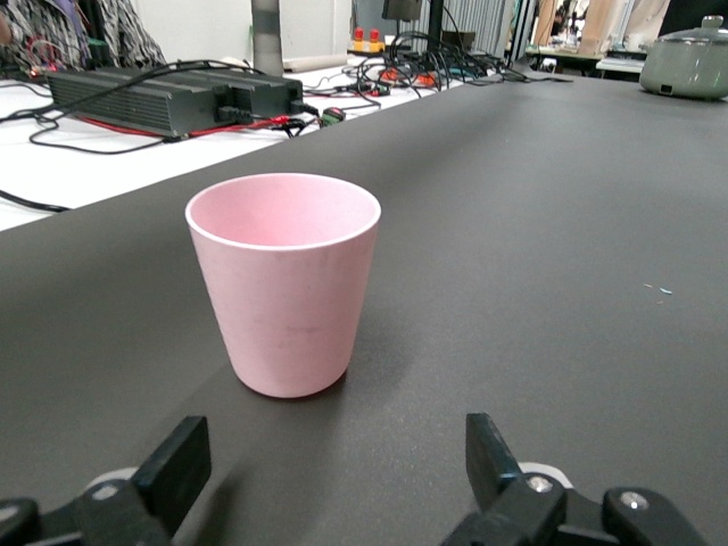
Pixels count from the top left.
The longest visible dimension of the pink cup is 9.9 cm.
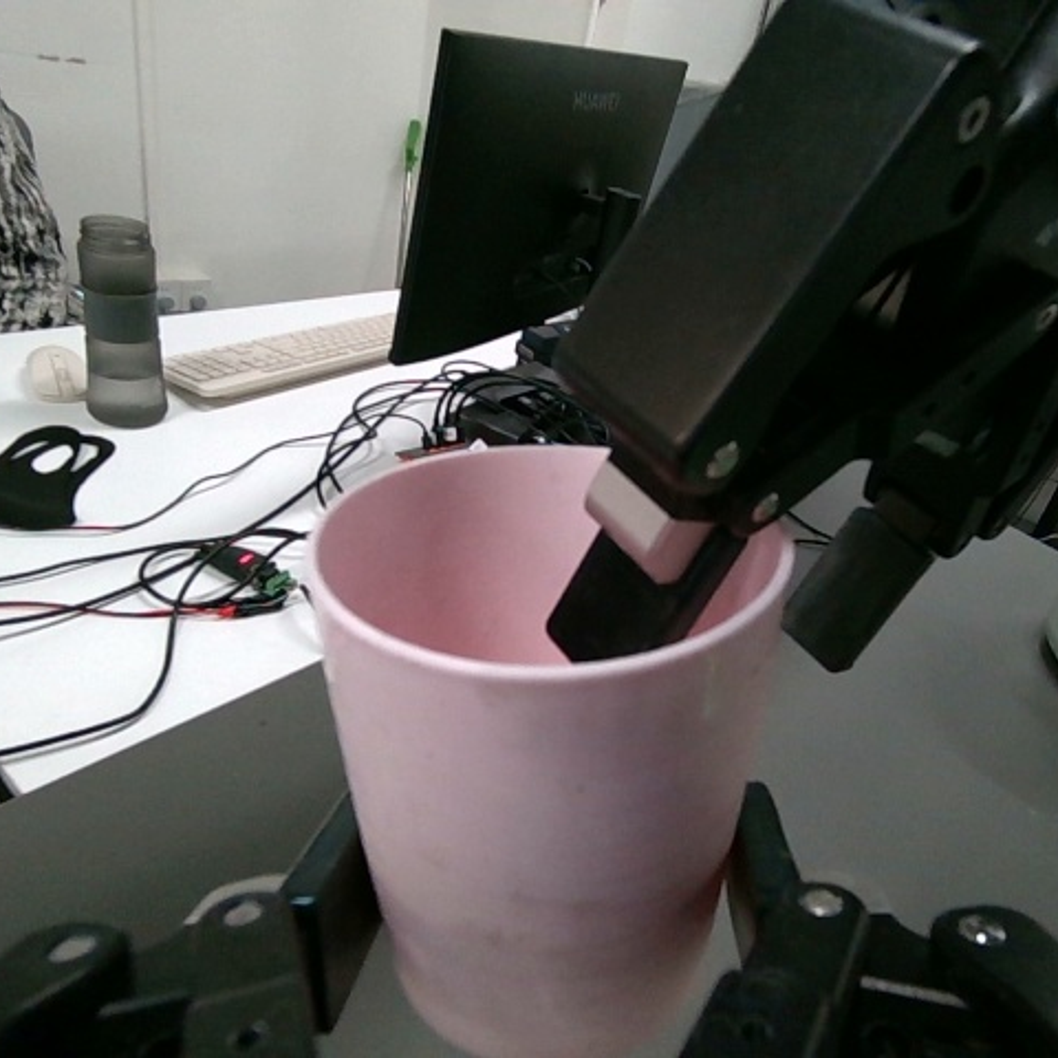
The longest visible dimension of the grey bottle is 21.9 cm.
